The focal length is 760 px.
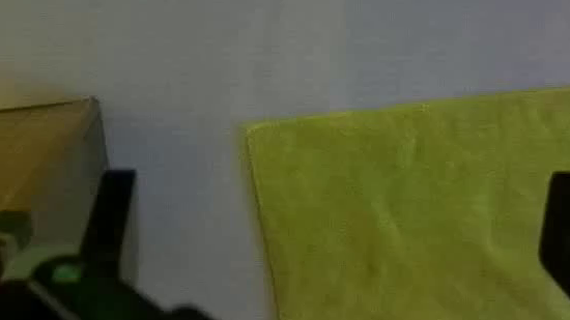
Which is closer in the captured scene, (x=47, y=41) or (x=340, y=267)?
(x=47, y=41)

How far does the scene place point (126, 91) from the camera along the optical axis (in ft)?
1.747

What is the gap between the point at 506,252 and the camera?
1.946 feet

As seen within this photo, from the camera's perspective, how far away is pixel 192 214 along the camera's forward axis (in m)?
0.566

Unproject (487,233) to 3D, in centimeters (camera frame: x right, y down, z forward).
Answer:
(14.7, 5.3, 58.7)

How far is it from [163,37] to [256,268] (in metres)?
0.189

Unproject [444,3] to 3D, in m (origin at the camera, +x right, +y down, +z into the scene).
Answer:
(0.109, -0.109, 0.533)

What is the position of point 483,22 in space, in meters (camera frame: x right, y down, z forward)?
(0.136, -0.096, 0.539)

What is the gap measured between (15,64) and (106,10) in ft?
0.251

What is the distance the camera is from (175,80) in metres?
0.533

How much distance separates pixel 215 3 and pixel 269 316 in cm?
24.3

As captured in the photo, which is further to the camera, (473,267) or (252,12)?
(473,267)

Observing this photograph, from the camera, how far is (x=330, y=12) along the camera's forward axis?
0.528 m

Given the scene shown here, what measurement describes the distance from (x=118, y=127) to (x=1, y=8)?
0.386 feet

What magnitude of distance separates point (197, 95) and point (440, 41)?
175mm

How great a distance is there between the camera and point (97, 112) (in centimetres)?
52.0

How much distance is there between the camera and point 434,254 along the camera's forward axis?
58.9cm

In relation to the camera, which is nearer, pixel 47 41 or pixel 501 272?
pixel 47 41

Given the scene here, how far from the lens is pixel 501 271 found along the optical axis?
0.599 meters

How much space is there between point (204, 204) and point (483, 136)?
0.206 metres

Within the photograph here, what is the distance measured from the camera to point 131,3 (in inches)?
20.23
